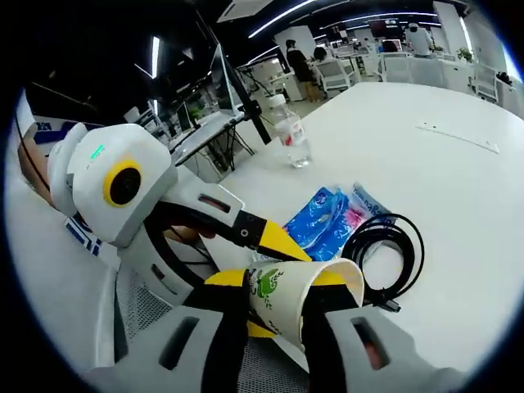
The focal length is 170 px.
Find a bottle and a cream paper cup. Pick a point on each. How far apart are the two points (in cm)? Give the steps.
Bottle: at (288, 124), depth ≈ 34.0 cm
Cream paper cup: at (279, 284), depth ≈ 8.8 cm
Offset in the image plane ≈ 19.5 cm
Depth offset = 34.0 - 8.8 = 25.2 cm
Distance = sqrt(offset in the image plane^2 + depth offset^2) = sqrt(19.5^2 + 25.2^2) = 31.9 cm
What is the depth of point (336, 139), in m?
0.44
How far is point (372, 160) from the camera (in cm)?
32.0
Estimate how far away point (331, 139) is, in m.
0.45
